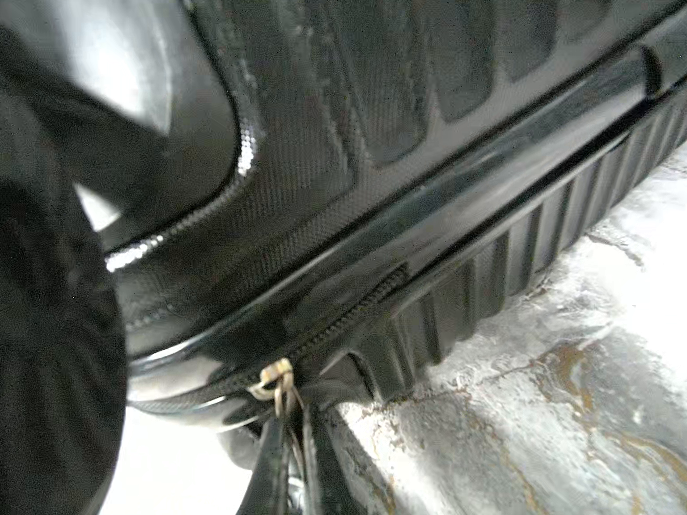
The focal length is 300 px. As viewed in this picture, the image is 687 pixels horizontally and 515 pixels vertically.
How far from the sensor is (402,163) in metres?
0.082

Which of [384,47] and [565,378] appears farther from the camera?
[565,378]

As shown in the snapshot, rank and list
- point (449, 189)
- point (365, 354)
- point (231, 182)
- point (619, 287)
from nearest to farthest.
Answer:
point (231, 182), point (449, 189), point (365, 354), point (619, 287)

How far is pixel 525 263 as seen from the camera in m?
0.151

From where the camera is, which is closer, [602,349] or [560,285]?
[602,349]

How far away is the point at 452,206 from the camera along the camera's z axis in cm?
9.4

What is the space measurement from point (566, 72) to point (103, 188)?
12.4 cm

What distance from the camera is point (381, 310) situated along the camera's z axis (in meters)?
0.106

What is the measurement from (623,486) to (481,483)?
4.6 centimetres

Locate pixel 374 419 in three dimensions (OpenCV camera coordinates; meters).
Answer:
(0.015, 0.080, 0.163)

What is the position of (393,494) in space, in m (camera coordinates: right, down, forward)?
(0.021, 0.099, 0.140)

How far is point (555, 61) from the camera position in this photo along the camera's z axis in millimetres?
90

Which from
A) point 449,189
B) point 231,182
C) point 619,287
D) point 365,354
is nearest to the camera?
point 231,182

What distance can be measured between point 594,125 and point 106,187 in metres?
0.142

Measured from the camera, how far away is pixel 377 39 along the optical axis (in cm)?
6.2

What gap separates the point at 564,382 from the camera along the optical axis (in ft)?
0.503

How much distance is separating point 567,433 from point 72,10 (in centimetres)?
19.7

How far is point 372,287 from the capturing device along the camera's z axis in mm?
98

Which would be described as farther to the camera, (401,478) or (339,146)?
(401,478)

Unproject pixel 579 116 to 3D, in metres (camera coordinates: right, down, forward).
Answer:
(0.071, -0.040, 0.103)

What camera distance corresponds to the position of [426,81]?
0.073 meters

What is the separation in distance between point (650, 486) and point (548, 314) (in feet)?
0.231
